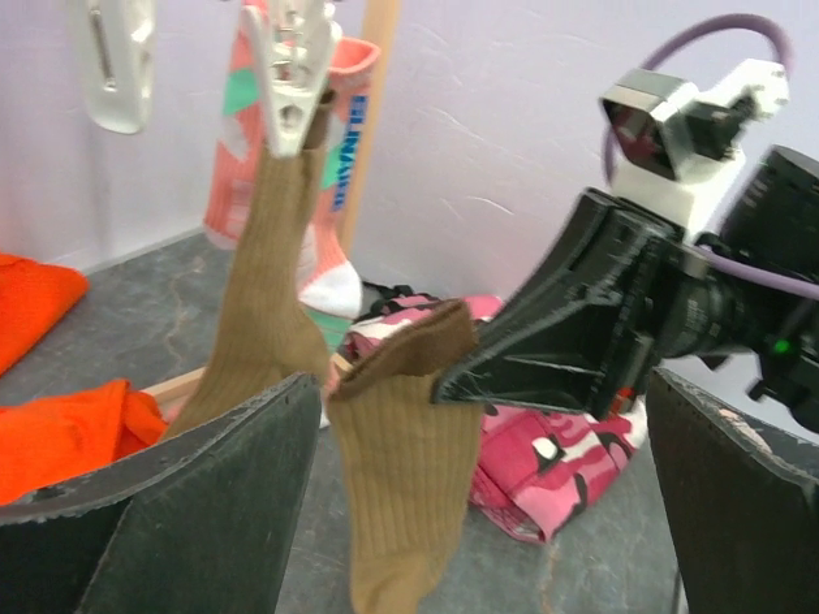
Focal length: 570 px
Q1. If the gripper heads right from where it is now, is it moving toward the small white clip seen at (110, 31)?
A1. No.

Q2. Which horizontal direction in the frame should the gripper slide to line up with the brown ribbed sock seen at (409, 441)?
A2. Left.

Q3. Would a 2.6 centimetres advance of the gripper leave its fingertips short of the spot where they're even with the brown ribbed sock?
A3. Yes.

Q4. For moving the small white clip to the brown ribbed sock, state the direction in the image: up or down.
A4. Down.

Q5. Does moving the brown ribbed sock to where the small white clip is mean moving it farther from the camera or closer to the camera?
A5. Closer.

